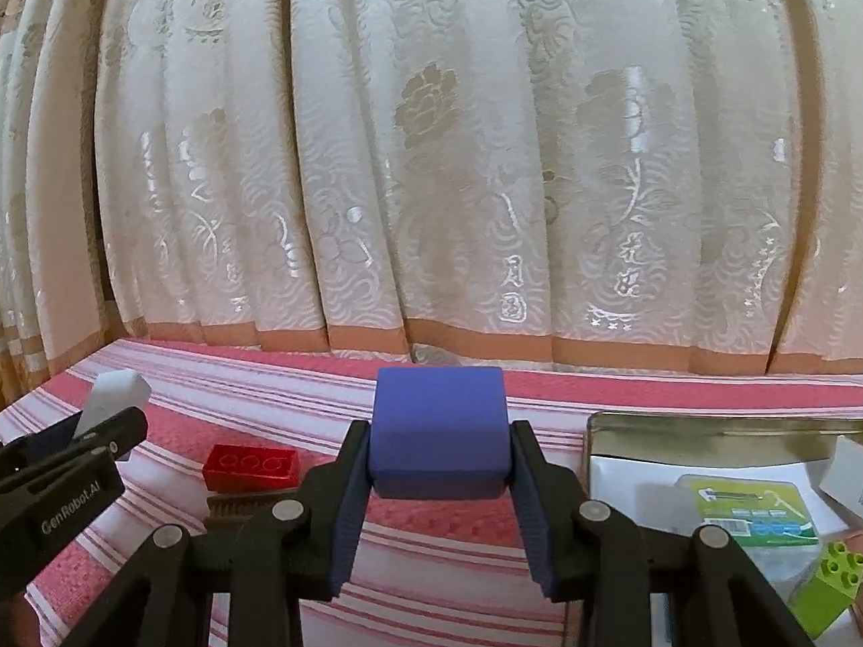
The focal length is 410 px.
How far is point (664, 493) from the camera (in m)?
0.223
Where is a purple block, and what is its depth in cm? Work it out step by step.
Position in the image: (438, 436)
Endpoints: (371, 433), (509, 433)
Apparent size = 509 - 371 = 138 px
Physical size ≈ 3.8 cm
Depth = focal length · physical size / apparent size = 410 · 3.8 / 138 = 11.3 cm
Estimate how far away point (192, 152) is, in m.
0.396
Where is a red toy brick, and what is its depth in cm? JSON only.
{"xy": [233, 466], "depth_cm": 24.0}
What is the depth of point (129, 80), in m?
0.355
